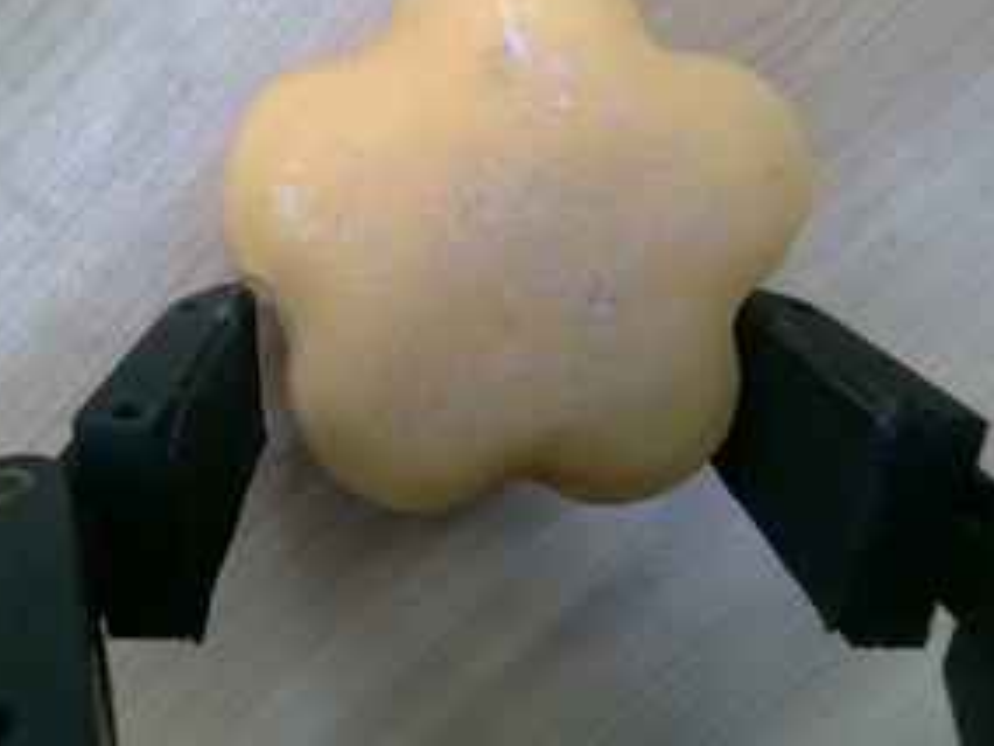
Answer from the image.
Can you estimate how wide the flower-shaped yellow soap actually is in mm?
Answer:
59 mm
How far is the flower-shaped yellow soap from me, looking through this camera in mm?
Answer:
74 mm
